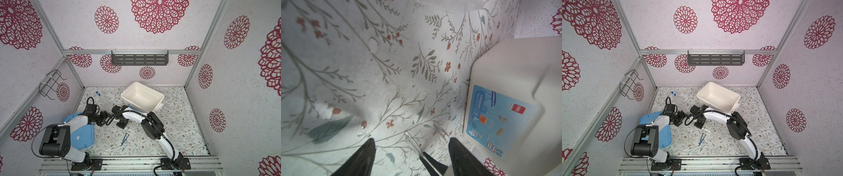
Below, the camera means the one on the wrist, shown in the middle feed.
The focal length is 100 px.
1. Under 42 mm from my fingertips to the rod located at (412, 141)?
no
